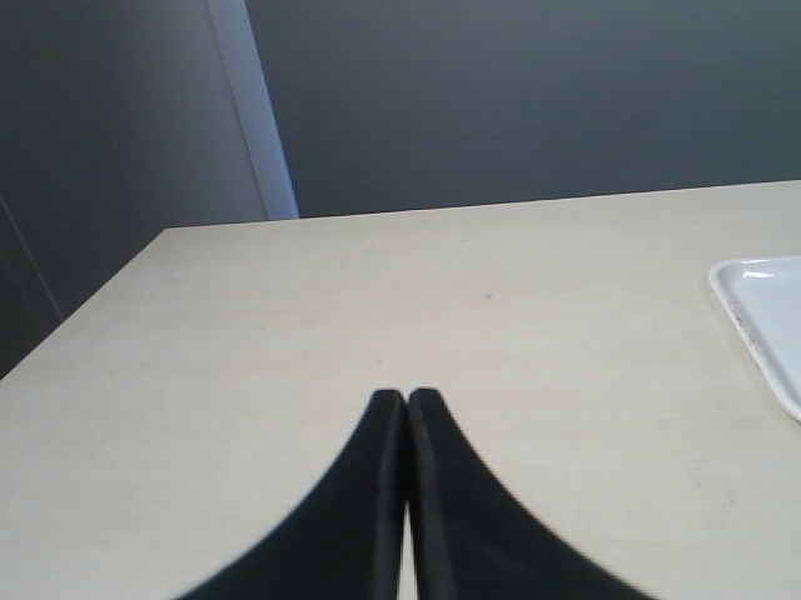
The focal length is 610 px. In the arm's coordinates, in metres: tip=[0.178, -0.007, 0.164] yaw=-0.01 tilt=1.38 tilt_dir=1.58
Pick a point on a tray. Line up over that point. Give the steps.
Tray: pixel (764, 319)
Where the gripper would land: below the picture
Offset right in the picture ≈ 0.243 m
Offset up in the picture ≈ 0.282 m
Picture right, in the arm's axes = (cos(yaw), sin(yaw)) = (cos(-0.01), sin(-0.01)) = (1.000, -0.010)
Picture up, in the arm's axes = (-sin(yaw), cos(yaw)) = (0.010, 1.000)
Move = offset right × picture right + offset up × picture up = 0.243 × (1.000, -0.010) + 0.282 × (0.010, 1.000) = (0.246, 0.280) m
Goal = tip + move = (0.178, -0.007) + (0.246, 0.280) = (0.424, 0.273) m
Length of the move = √(0.246² + 0.280²) = 0.373 m
Lined up before moving (within 0.02 m)? 0.373 ≥ 0.02, so no
